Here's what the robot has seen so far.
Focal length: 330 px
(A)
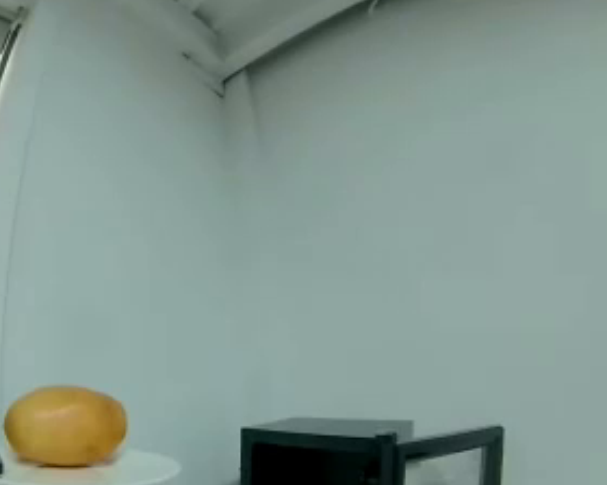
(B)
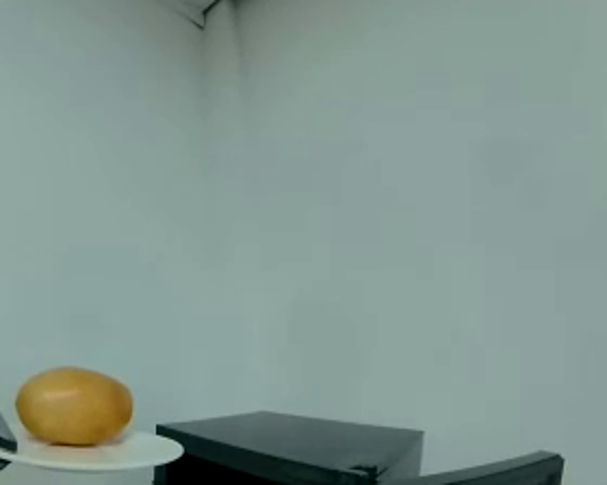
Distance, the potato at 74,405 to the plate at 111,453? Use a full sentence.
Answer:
Measured in 3D, the distance from the potato at 74,405 to the plate at 111,453 is 4.4 cm.
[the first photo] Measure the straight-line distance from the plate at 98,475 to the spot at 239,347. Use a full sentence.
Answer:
A string stretched from the plate at 98,475 to the spot at 239,347 would measure 114.0 cm.
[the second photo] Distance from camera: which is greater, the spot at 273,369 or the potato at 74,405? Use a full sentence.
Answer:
Of the pair the spot at 273,369 and the potato at 74,405, the one farther out is the spot at 273,369.
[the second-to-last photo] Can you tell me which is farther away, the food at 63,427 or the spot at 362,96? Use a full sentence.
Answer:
Of the food at 63,427 and the spot at 362,96, the more remote from the camera is the spot at 362,96.
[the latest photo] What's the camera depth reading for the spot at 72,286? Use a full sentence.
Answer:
The depth of the spot at 72,286 is 62.7 cm.
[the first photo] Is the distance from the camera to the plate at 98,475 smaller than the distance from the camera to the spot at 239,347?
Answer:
Yes
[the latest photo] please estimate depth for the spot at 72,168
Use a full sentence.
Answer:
The distance from the camera to the spot at 72,168 comes out to 71.8 cm.
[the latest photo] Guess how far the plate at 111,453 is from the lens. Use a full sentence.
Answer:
The camera is separated from the plate at 111,453 by 15.2 cm.
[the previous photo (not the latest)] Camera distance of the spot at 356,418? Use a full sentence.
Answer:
Seen from the camera, the spot at 356,418 lies at a depth of 104.4 cm.
